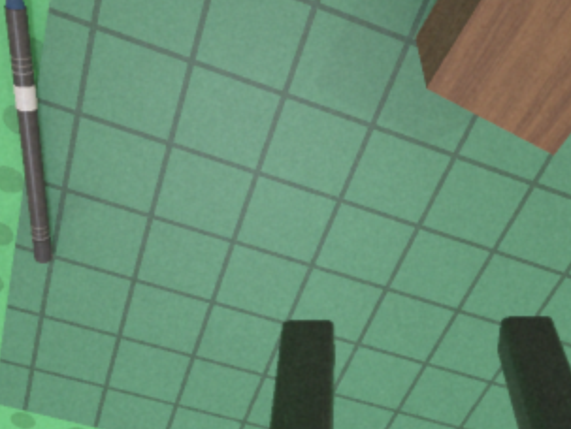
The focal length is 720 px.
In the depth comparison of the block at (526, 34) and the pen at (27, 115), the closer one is the block.
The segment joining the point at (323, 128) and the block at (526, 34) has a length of 9 centimeters.
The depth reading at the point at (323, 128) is 28 centimeters.
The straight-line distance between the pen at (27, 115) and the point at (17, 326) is 11 centimeters.
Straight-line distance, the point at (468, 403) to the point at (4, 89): 25 centimeters.
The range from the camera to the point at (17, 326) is 35 centimeters.
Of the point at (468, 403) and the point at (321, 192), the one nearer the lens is the point at (321, 192).
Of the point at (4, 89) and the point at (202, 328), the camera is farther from the point at (202, 328).
